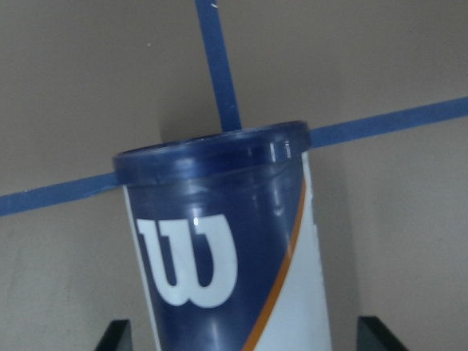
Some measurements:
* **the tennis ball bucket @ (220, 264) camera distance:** 13.4 cm
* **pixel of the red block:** not found
